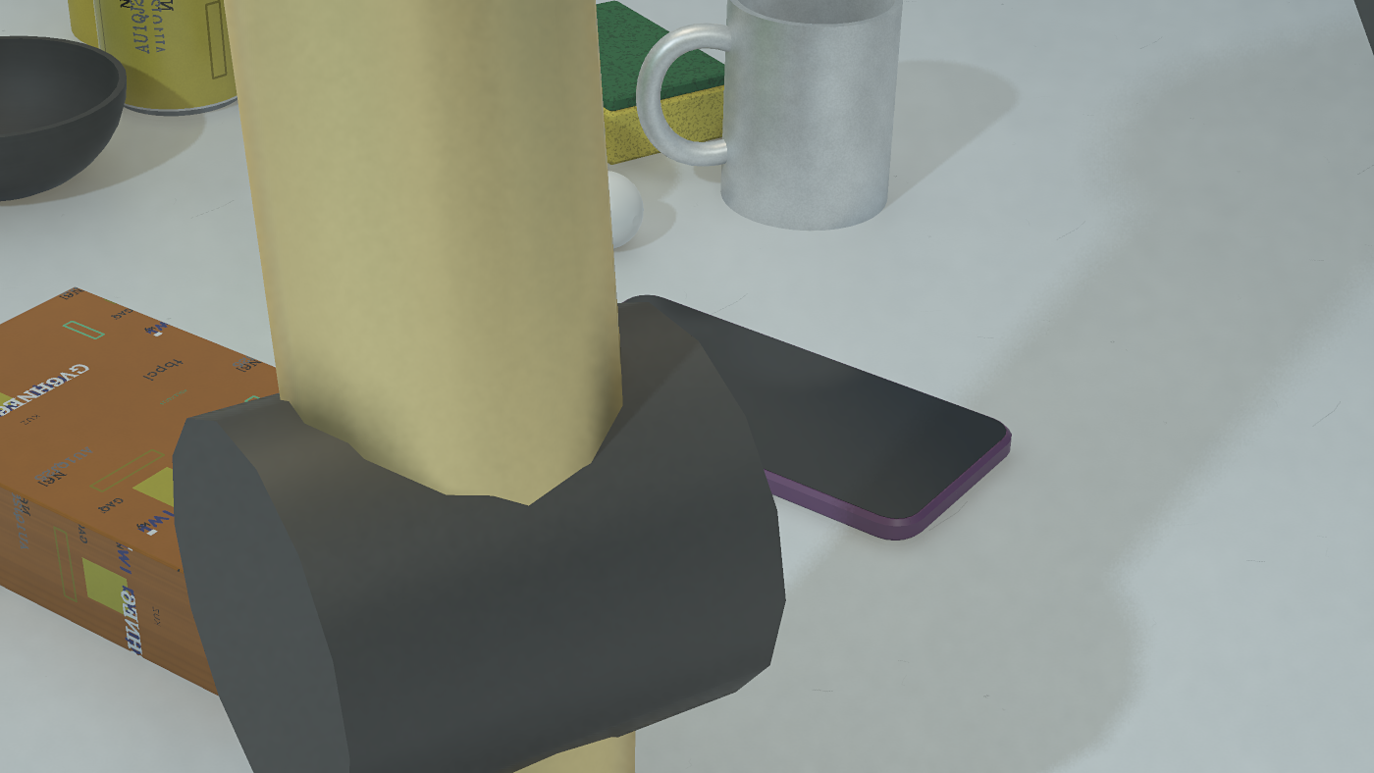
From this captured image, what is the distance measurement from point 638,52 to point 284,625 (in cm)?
57.3

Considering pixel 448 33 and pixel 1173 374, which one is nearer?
pixel 448 33

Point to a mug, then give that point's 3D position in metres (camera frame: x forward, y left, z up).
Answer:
[792,108], at (0.839, -0.041, 0.108)

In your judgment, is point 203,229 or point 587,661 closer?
point 587,661

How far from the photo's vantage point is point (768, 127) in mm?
847

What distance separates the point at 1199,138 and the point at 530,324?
62.2 centimetres

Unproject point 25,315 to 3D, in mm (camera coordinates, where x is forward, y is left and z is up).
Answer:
(709, 218, 23)

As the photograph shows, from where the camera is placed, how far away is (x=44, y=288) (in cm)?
80.9

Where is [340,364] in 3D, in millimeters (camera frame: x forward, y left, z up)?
(395, 64, 4)

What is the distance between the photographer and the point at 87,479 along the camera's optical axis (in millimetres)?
626

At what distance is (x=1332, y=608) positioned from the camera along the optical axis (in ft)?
2.143

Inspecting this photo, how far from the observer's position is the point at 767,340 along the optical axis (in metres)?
0.770

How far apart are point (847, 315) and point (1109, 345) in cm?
9.7

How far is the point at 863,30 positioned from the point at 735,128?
0.068 m

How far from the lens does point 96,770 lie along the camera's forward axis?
1.894 feet

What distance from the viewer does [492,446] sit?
399 millimetres

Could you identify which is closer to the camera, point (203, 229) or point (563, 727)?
point (563, 727)

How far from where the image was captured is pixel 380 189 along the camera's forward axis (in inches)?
14.86
